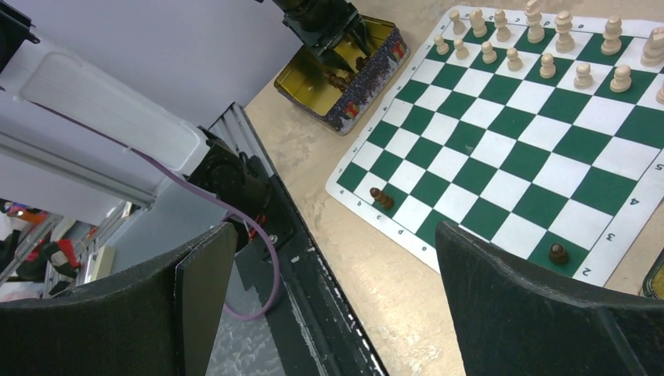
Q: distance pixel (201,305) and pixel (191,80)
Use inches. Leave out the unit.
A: 26.2
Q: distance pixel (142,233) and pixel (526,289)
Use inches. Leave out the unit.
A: 32.2
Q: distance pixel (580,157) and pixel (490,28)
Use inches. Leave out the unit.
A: 8.8
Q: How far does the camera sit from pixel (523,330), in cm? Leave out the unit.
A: 7.9
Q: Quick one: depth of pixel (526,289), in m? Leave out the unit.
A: 0.077
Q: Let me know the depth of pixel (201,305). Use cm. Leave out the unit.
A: 11.2
